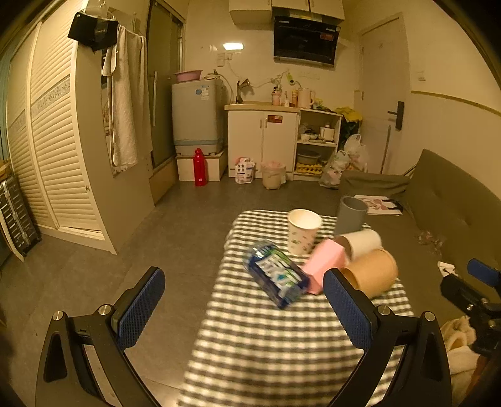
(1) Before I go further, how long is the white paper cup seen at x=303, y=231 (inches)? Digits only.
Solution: 3.9
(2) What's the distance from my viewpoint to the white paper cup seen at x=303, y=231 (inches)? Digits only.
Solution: 13.9
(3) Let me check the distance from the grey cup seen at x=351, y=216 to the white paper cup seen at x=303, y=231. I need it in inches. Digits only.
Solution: 5.1
